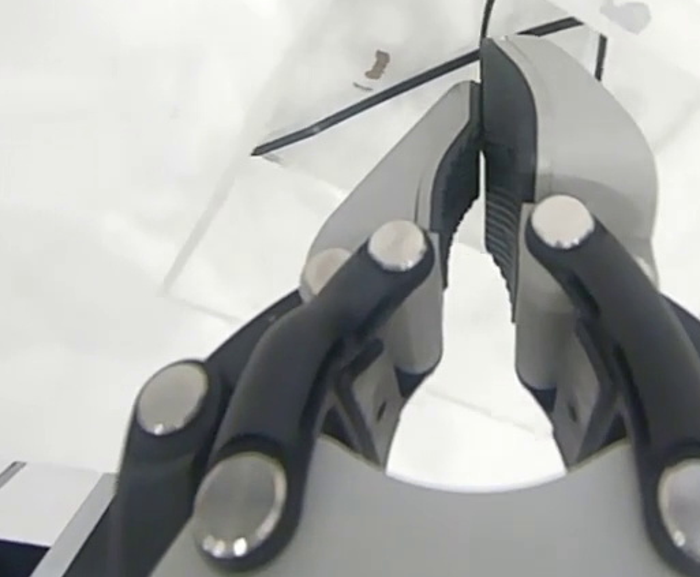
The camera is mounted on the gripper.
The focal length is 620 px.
(1) Would you say pixel column 388, row 42 or pixel column 666, row 419 is farther from the camera?
Solution: pixel column 388, row 42
(2) Of the two, pixel column 632, row 298 and pixel column 401, row 67, which is closest to the camera?
Solution: pixel column 632, row 298
(3) How much farther than pixel column 657, row 113 is pixel column 150, row 326 from the camera? (in cm) Roughly is fine. Leave out the unit.
Solution: 9
(4) From the camera, how far is pixel column 205, row 243? (in cm) Roughly is fine. Leave out the unit.
Solution: 19
(5) Could you tell me how far apart pixel column 657, row 113 and pixel column 388, row 42 really are? (in cm) Roughly is fine. Leave out the unit.
Solution: 6
